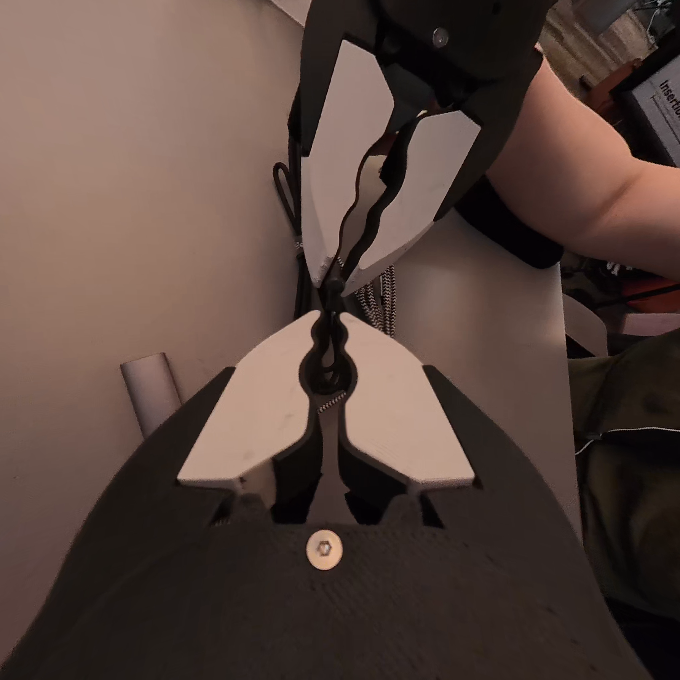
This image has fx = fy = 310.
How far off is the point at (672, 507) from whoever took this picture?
~316 millimetres

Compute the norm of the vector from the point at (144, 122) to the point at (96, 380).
~166 millimetres

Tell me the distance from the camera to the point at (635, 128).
~605 millimetres

